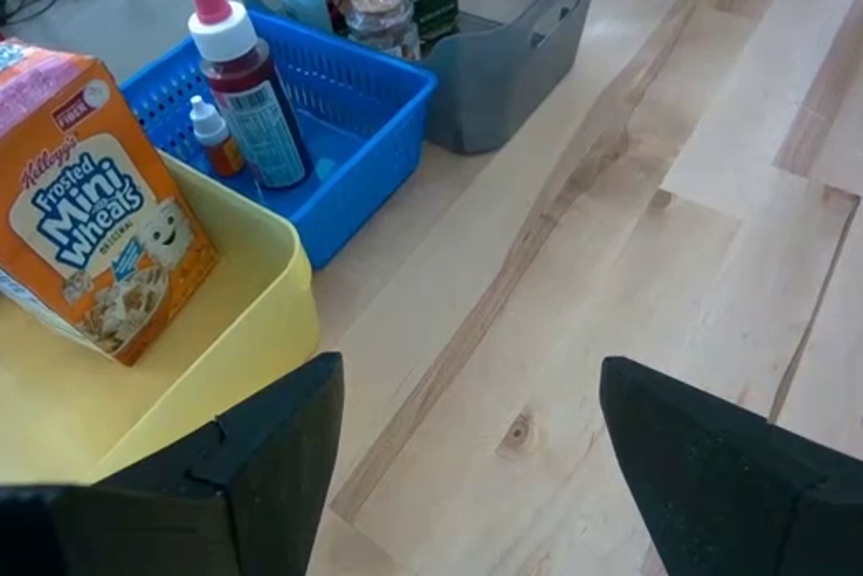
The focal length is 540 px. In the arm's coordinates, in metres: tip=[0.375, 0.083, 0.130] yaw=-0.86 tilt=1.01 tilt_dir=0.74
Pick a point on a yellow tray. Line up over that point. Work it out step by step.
Yellow tray: at (53, 412)
Where the gripper would land: (468, 525)
Gap right in the image ≈ -0.190 m
Gap up in the image ≈ 0.051 m
Image right, in the arm's axes = (cos(yaw), sin(yaw)) = (cos(-0.86), sin(-0.86)) = (0.652, -0.758)
Image up, in the arm's axes = (-sin(yaw), cos(yaw)) = (0.758, 0.652)
Move = gap right × image right + gap up × image up = -0.190 × (0.652, -0.758) + 0.051 × (0.758, 0.652) = (-0.085, 0.177) m
New position = tip + move = (0.375, 0.083) + (-0.085, 0.177) = (0.290, 0.260) m
Distance to move = √((-0.085)² + 0.177²) = 0.196 m
Lined up to begin with (within 0.02 m)? 0.196 ≥ 0.02, so no
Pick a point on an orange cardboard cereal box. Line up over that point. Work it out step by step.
Orange cardboard cereal box: at (35, 192)
Where the gripper would land: (468, 525)
Gap right in the image ≈ -0.146 m
Gap up in the image ≈ 0.085 m
Image right, in the arm's axes = (cos(yaw), sin(yaw)) = (cos(-0.86), sin(-0.86)) = (0.652, -0.758)
Image up, in the arm's axes = (-sin(yaw), cos(yaw)) = (0.758, 0.652)
Move = gap right × image right + gap up × image up = -0.146 × (0.652, -0.758) + 0.085 × (0.758, 0.652) = (-0.031, 0.166) m
New position = tip + move = (0.375, 0.083) + (-0.031, 0.166) = (0.344, 0.249) m
Distance to move = √((-0.031)² + 0.166²) = 0.169 m
Lined up to begin with (within 0.02 m)? 0.169 ≥ 0.02, so no
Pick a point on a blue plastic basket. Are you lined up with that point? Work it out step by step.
Blue plastic basket: at (359, 93)
Where the gripper would land: (468, 525)
Gap right in the image ≈ -0.051 m
Gap up in the image ≈ 0.214 m
Image right, in the arm's axes = (cos(yaw), sin(yaw)) = (cos(-0.86), sin(-0.86)) = (0.652, -0.758)
Image up, in the arm's axes = (-sin(yaw), cos(yaw)) = (0.758, 0.652)
Move = gap right × image right + gap up × image up = -0.051 × (0.652, -0.758) + 0.214 × (0.758, 0.652) = (0.129, 0.178) m
New position = tip + move = (0.375, 0.083) + (0.129, 0.178) = (0.504, 0.261) m
Distance to move = √(0.129² + 0.178²) = 0.220 m
Lined up (within 0.02 m)? 0.220 ≥ 0.02, so no
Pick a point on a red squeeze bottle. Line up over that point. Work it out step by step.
Red squeeze bottle: at (238, 68)
Where the gripper would land: (468, 525)
Gap right in the image ≈ -0.098 m
Gap up in the image ≈ 0.178 m
Image right, in the arm's axes = (cos(yaw), sin(yaw)) = (cos(-0.86), sin(-0.86)) = (0.652, -0.758)
Image up, in the arm's axes = (-sin(yaw), cos(yaw)) = (0.758, 0.652)
Move = gap right × image right + gap up × image up = -0.098 × (0.652, -0.758) + 0.178 × (0.758, 0.652) = (0.071, 0.190) m
New position = tip + move = (0.375, 0.083) + (0.071, 0.190) = (0.446, 0.273) m
Distance to move = √(0.071² + 0.190²) = 0.203 m
Lined up to begin with (within 0.02 m)? 0.203 ≥ 0.02, so no
